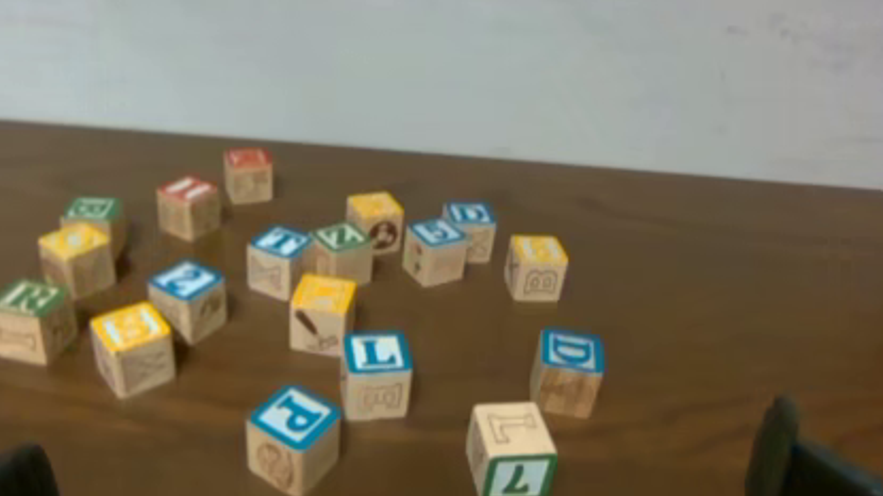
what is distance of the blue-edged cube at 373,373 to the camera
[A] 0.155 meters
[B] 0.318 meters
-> [B] 0.318 meters
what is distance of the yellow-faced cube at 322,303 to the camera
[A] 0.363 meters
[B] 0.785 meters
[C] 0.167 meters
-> [A] 0.363 meters
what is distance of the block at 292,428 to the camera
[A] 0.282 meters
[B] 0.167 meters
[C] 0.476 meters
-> [A] 0.282 meters
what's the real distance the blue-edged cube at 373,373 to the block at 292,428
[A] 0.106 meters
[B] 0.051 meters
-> [B] 0.051 meters
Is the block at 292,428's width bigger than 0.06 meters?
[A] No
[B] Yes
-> [A] No
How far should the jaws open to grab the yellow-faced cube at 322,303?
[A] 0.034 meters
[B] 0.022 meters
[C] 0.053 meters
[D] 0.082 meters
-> [A] 0.034 meters
